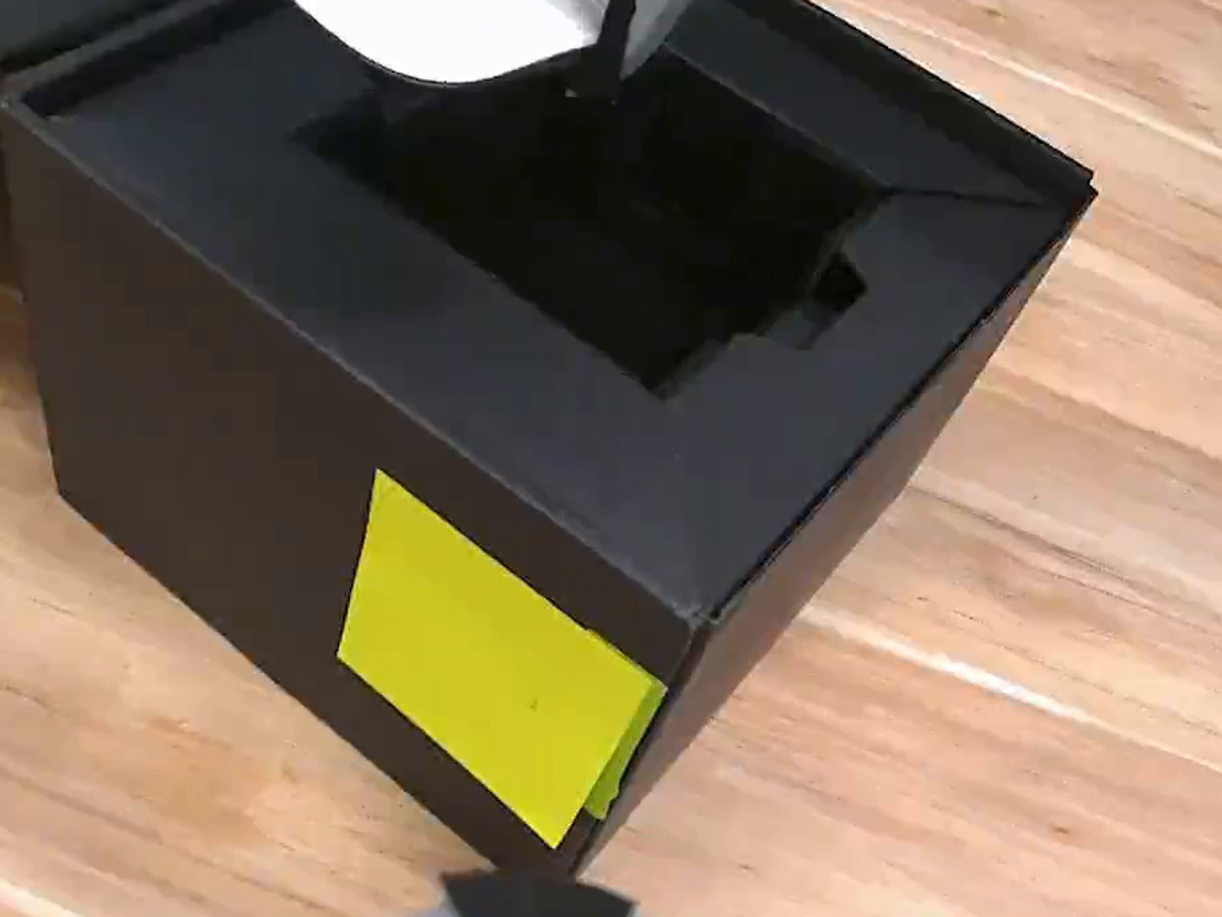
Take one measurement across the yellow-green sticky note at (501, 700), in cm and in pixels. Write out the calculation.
True span ≈ 8.4 cm
Endpoints: (352, 588), (618, 789)
Span in the image = √((618 − 352)² + (789 − 588)²) = 333 px
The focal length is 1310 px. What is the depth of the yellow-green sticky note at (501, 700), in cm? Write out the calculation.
Depth = focal length × true span ÷ span in the image = 1310 × 8.4 ÷ 333 = 33.0 cm
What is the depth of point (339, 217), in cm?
31.4
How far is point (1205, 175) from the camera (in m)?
0.69
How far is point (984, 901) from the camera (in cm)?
40.4
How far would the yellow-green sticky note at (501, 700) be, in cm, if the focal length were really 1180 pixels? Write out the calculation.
Depth = focal length × true span ÷ span in the image = 1180 × 8.4 ÷ 333 = 29.8 cm
